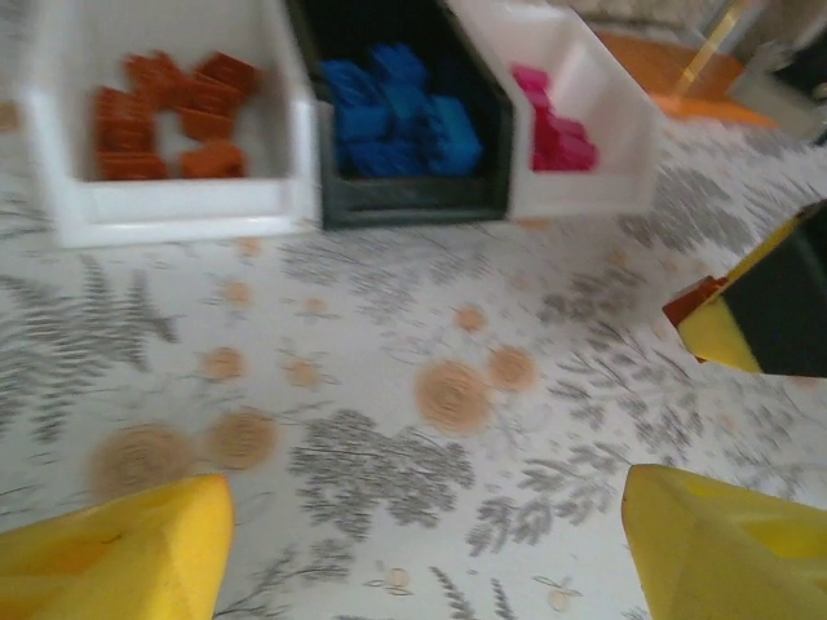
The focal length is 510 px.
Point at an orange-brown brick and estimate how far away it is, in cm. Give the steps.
Position in the image: (220, 160)
Edges: (181, 158), (244, 158)
Apparent size = 244 - 181 = 63 px
Physical size ~ 3.3 cm
Depth = focal length * physical size / apparent size = 510 * 3.3 / 63 = 26.7 cm
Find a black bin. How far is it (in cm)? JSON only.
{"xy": [334, 29], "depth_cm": 34.7}
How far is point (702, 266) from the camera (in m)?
0.388
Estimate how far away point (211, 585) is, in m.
0.086
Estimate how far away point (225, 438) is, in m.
0.224
